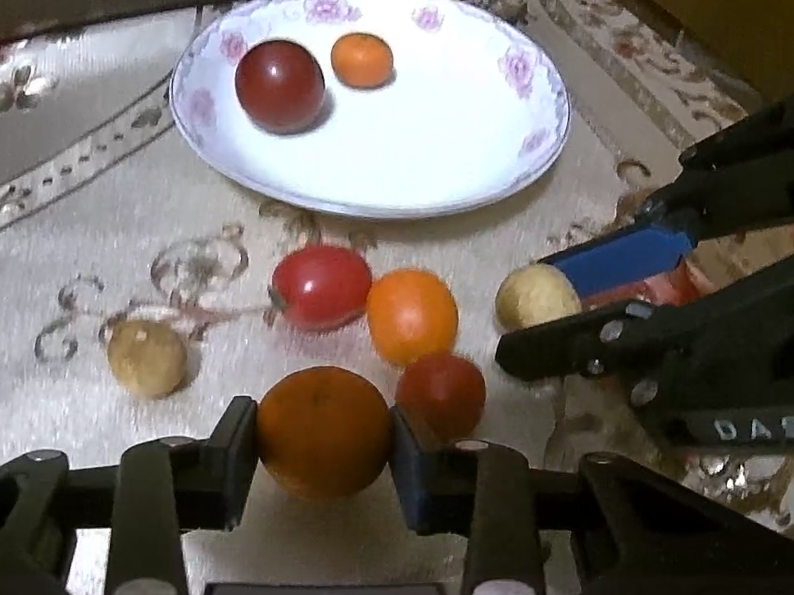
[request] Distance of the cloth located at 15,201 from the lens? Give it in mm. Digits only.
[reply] 253
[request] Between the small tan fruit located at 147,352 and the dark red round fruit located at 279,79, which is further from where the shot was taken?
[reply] dark red round fruit
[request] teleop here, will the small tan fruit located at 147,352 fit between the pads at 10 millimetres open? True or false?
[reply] False
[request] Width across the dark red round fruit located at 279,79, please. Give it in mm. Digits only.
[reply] 39
